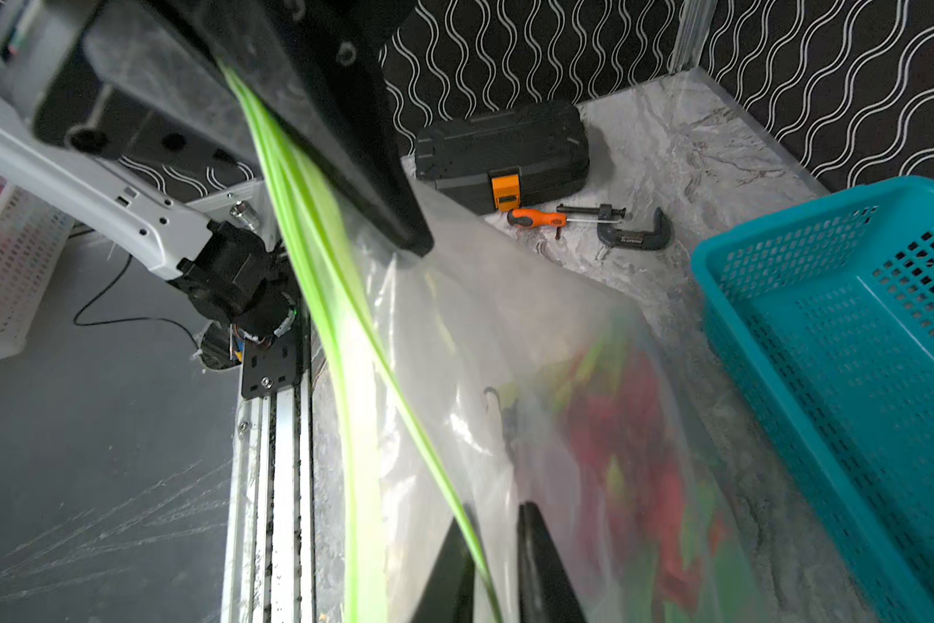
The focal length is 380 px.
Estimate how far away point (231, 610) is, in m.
0.358
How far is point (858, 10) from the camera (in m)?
0.457
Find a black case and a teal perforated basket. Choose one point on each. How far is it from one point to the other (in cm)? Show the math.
Black case: pixel (529, 142), depth ~ 53.4 cm
Teal perforated basket: pixel (882, 311), depth ~ 42.6 cm
Difference in the image plane ~ 45.0 cm
Depth difference = 53.4 - 42.6 = 10.8 cm
Distance = sqrt(difference in the image plane**2 + depth difference**2) = sqrt(45.0**2 + 10.8**2) = 46.3 cm
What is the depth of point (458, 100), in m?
0.680
